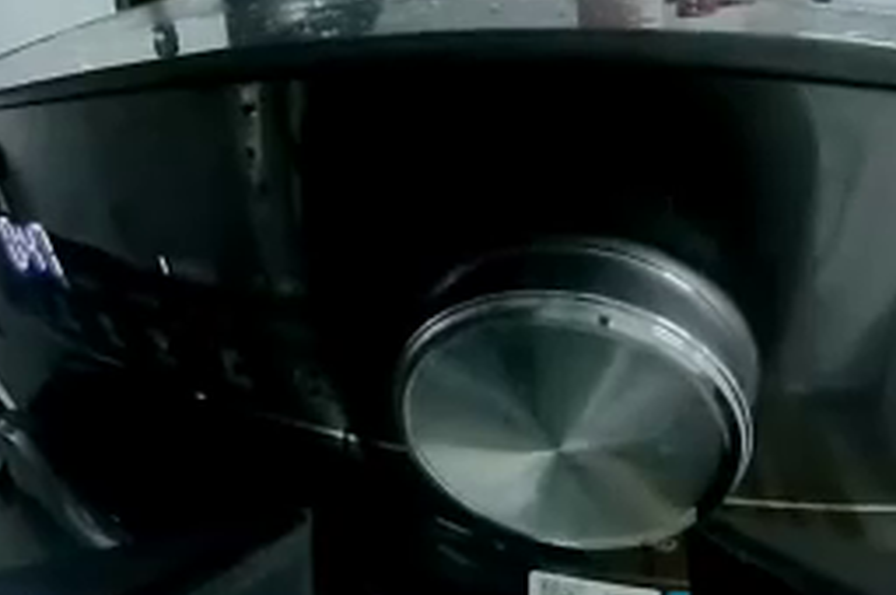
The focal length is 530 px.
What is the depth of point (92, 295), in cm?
14.8
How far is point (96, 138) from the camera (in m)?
0.12
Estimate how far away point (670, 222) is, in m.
0.08
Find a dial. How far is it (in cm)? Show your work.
Position in the image: (575, 393)
Edges: (400, 395), (747, 395)
Size in pixels = 747 - 400 = 347 px
Actual size ~ 5.7 cm
Depth = focal length * actual size / size in pixels = 530 * 5.7 / 347 = 8.7 cm
